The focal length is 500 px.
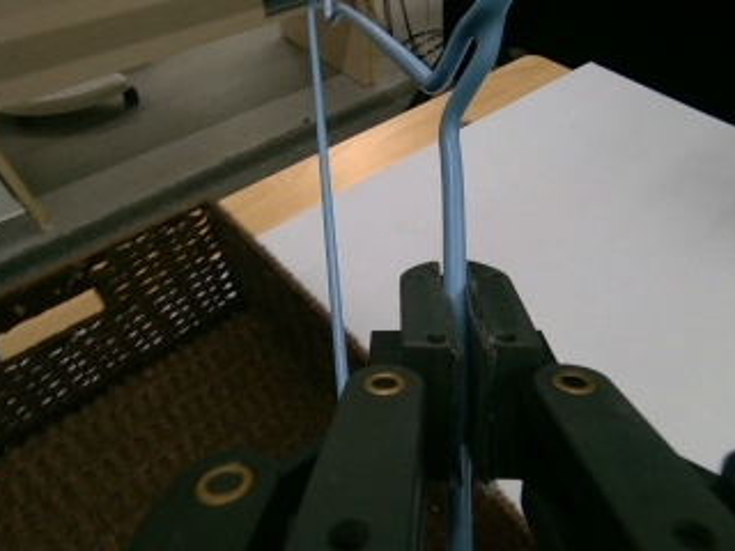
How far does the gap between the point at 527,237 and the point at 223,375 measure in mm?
306

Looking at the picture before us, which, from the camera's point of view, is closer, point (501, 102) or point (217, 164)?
point (501, 102)

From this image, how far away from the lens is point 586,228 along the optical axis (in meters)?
0.491

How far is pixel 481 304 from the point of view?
91 mm

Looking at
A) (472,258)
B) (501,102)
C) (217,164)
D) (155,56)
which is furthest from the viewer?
(217,164)

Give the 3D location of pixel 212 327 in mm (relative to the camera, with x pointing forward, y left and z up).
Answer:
(422, 128, -43)

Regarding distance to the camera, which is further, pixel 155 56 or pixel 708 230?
pixel 155 56

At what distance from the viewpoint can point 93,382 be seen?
38.1 cm

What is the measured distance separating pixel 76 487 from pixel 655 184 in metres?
0.596

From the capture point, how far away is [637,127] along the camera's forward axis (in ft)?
1.972

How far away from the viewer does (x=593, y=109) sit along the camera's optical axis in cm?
62.8

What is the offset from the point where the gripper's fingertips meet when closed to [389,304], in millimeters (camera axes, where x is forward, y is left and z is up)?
(324, -3, -18)

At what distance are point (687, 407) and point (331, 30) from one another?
5.865 feet

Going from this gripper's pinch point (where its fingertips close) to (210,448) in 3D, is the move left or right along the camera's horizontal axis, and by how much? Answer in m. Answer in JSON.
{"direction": "left", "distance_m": 0.126}

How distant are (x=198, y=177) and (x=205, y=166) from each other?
4.5 centimetres

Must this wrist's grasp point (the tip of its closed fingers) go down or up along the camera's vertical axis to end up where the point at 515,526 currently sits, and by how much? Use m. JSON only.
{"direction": "down", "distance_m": 0.100}

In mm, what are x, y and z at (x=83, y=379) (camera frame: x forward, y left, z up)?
(375, 206, -76)

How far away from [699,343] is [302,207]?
0.403 m

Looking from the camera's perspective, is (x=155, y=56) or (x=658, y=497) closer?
(x=658, y=497)

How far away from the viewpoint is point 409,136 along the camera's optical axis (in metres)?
0.623

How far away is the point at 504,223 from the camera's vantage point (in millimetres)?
497

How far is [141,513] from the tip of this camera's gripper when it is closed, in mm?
307

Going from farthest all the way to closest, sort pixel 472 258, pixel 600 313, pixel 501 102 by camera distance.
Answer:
pixel 501 102
pixel 472 258
pixel 600 313

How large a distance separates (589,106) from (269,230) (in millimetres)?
446

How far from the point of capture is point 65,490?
0.341 metres

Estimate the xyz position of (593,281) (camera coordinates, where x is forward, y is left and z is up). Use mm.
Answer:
(445, -208, -5)

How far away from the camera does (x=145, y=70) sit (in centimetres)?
191.0
